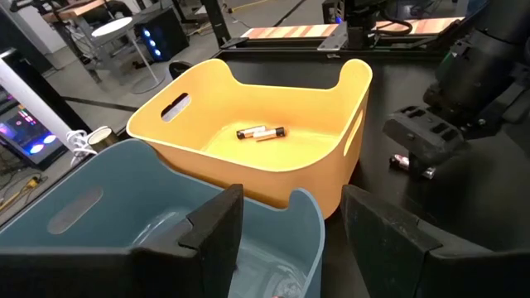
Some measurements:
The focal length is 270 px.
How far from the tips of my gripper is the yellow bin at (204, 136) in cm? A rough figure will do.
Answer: Roughly 34 centimeters.
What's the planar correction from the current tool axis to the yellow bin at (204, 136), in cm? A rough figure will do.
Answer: Left: 11 centimeters; down: 7 centimeters.
